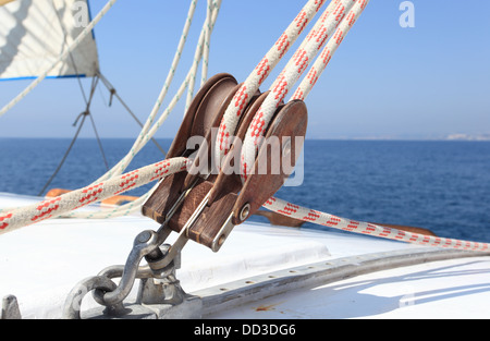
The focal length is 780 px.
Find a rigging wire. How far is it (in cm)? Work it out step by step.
Location: (76, 135)
Edges: (41, 195), (97, 77)
Size in pixels = √((97 − 41)² + (195 − 77)²) = 131 px
Physical size ≈ 65.0 cm
Distance from the camera = focal length × physical size ÷ size in pixels = 780 × 65.0 ÷ 131 = 387.0 cm
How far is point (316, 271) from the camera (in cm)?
177.4
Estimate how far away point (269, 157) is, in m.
1.54
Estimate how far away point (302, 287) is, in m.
1.75
